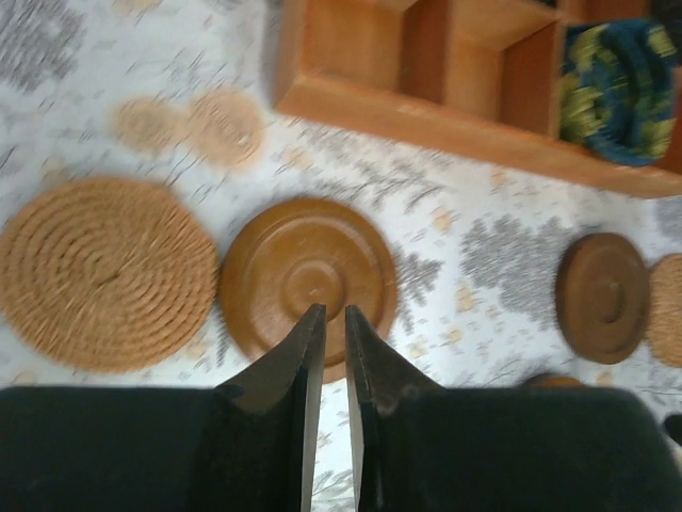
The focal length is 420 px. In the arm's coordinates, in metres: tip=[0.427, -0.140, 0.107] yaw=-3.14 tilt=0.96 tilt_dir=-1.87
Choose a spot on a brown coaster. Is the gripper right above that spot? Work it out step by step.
Brown coaster: pixel (309, 251)
Where the gripper would land: (271, 298)
Gap right in the picture ≈ 0.023 m
Gap up in the picture ≈ 0.027 m
Picture right, in the arm's axes = (cos(yaw), sin(yaw)) = (cos(-3.14), sin(-3.14)) = (-1.000, -0.002)
Picture up, in the arm's axes = (-sin(yaw), cos(yaw)) = (0.002, -1.000)
Move = gap right × picture right + gap up × picture up = 0.023 × (-1.000, -0.002) + 0.027 × (0.002, -1.000) = (-0.023, -0.027) m
Target = tip + move = (0.427, -0.140) + (-0.023, -0.027) = (0.404, -0.167) m
Distance to move = √((-0.023)² + (-0.027)²) = 0.035 m
Lined up (within 0.02 m)? 0.035 ≥ 0.02, so no
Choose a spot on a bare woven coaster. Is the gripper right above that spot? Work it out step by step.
Bare woven coaster: pixel (110, 267)
Where the gripper would land: (271, 298)
Gap right in the picture ≈ -0.081 m
Gap up in the picture ≈ 0.017 m
Picture right, in the arm's axes = (cos(yaw), sin(yaw)) = (cos(-3.14), sin(-3.14)) = (-1.000, -0.002)
Picture up, in the arm's axes = (-sin(yaw), cos(yaw)) = (0.002, -1.000)
Move = gap right × picture right + gap up × picture up = -0.081 × (-1.000, -0.002) + 0.017 × (0.002, -1.000) = (0.081, -0.017) m
Target = tip + move = (0.427, -0.140) + (0.081, -0.017) = (0.508, -0.157) m
Distance to move = √(0.081² + (-0.017)²) = 0.083 m
Lined up (within 0.02 m)? 0.083 ≥ 0.02, so no
